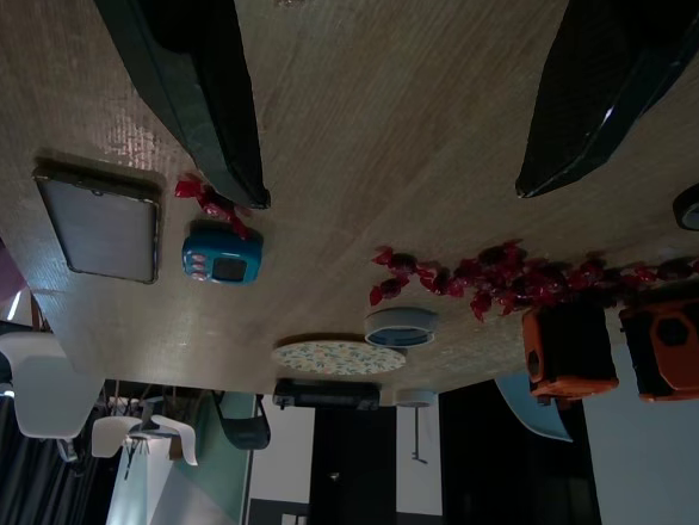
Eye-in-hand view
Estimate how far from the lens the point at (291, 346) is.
0.616 m

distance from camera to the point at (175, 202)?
0.312 m

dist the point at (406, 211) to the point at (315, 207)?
0.060 m

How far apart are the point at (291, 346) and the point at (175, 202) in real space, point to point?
0.340 m

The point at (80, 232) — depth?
0.338 m

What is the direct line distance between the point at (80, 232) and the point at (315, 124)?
0.205 m

